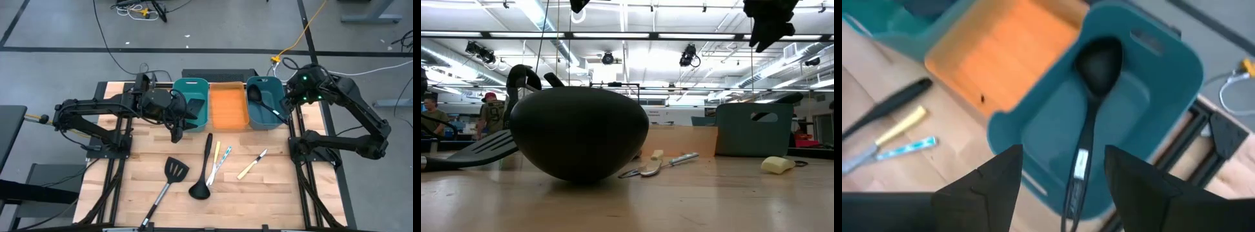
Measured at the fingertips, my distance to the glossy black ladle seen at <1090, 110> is 25cm.
